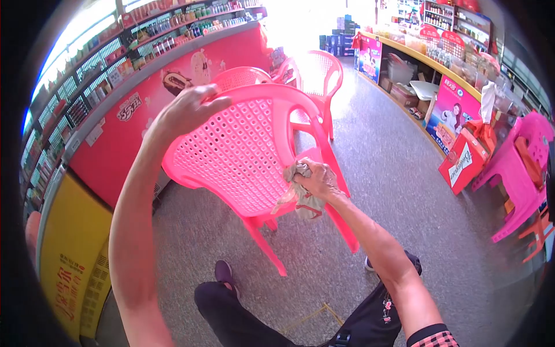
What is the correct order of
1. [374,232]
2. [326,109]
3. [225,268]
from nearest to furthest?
1. [374,232]
2. [225,268]
3. [326,109]

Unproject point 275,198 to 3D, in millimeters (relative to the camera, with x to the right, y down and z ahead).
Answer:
(-41, 44, 461)

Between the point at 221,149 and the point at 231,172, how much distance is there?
6.4 centimetres

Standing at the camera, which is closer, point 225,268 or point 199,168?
point 199,168

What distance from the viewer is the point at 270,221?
91.3 cm

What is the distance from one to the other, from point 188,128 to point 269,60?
163.1cm

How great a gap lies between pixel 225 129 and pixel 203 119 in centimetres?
9.4

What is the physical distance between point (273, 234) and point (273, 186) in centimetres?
56.6

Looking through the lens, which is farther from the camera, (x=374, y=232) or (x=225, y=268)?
(x=225, y=268)

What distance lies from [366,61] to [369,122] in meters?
1.246

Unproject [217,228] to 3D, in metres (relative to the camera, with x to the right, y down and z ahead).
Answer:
(-0.438, 0.279, 0.972)

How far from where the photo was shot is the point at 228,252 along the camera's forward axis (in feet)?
2.906

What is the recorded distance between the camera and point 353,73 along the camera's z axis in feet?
7.542

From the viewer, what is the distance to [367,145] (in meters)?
1.250

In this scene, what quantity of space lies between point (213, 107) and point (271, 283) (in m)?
0.816

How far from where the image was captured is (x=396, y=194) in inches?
38.65

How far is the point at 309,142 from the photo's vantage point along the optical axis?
135.9 cm

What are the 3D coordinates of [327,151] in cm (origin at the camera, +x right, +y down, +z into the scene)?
(14.3, -11.9, 68.8)

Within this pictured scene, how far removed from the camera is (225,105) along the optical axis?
244 millimetres

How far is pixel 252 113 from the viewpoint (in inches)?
12.35

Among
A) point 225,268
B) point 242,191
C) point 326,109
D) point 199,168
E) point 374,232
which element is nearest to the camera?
point 374,232

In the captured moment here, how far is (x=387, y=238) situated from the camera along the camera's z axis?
28.2cm
